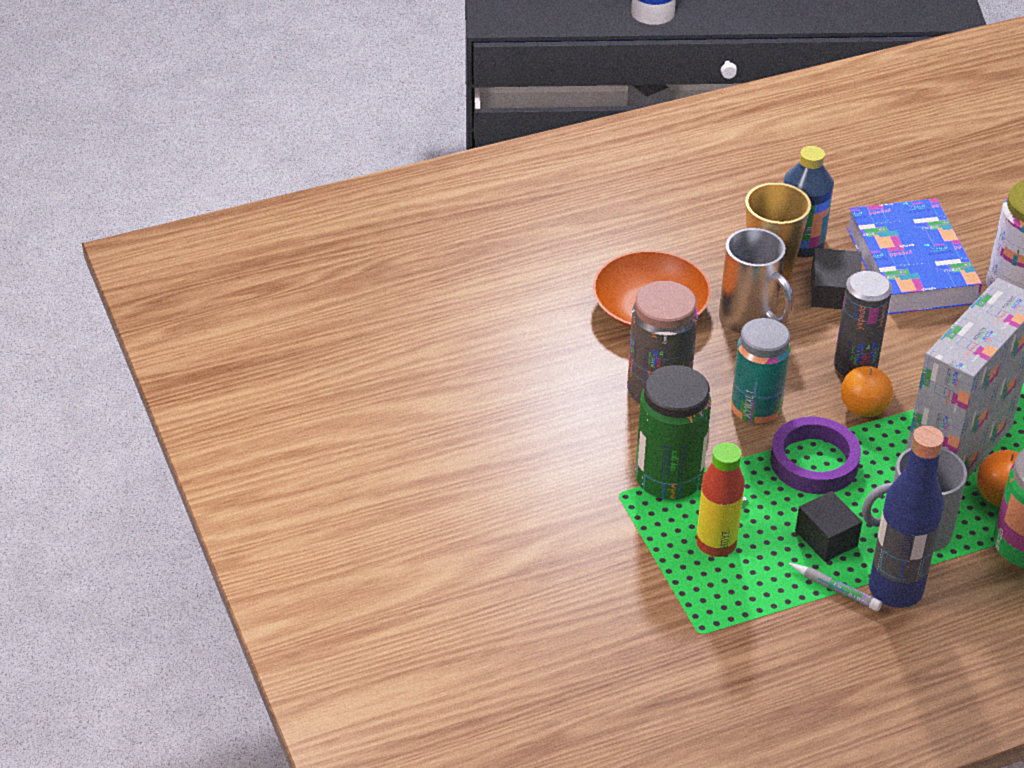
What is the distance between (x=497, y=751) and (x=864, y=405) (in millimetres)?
633

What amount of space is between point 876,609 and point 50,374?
73.27 inches

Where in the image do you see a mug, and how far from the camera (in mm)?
[753,279], 2429 mm

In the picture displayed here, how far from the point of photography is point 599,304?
8.132ft

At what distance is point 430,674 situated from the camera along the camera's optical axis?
2.10m

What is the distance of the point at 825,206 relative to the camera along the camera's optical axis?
8.365 ft

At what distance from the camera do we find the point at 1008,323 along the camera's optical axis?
7.240 feet

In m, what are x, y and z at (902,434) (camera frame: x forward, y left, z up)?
(2.365, -0.457, -0.059)

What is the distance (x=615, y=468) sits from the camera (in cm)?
232.2

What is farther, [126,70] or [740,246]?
[126,70]

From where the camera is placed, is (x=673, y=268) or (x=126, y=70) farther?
(x=126, y=70)

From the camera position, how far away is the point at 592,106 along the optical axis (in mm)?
3651

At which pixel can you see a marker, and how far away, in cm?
[839, 587], 218.0 cm

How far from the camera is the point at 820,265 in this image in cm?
253.0

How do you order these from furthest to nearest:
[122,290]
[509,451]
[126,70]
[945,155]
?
1. [126,70]
2. [945,155]
3. [122,290]
4. [509,451]

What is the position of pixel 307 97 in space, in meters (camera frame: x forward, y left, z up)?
(4.168, 0.421, 0.590)

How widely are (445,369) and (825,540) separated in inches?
20.44

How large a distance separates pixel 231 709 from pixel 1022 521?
1343 millimetres

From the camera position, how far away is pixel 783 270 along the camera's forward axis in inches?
99.95
